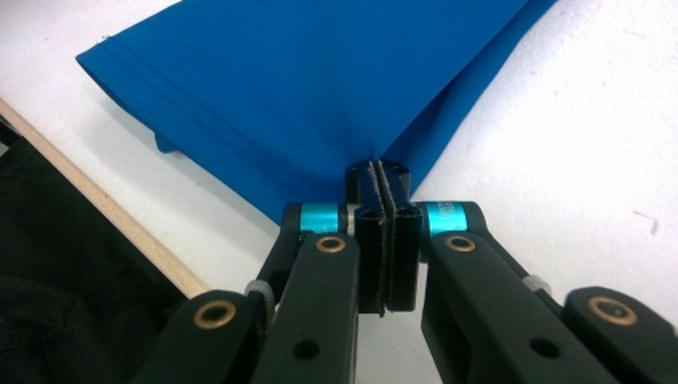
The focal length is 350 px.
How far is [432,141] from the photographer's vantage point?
0.184m

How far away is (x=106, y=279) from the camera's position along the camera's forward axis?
0.307 m

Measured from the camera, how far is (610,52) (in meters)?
0.203

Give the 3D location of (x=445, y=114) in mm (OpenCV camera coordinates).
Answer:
(58, -42, 187)

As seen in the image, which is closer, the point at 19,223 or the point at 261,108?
the point at 261,108

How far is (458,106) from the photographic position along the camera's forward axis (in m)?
0.189

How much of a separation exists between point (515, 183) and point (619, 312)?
0.446ft

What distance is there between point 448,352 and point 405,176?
0.181 ft

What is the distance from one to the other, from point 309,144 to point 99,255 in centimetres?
26.8

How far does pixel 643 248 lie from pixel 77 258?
40.3 cm

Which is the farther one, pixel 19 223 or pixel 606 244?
pixel 19 223

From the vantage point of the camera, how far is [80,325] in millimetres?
269

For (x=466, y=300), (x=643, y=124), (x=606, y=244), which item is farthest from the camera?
(x=643, y=124)

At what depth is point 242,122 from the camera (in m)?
0.179

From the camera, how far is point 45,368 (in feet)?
0.814

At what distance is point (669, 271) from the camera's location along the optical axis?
0.499 ft

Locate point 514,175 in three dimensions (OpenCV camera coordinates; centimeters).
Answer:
(9.3, -0.9, 18.3)
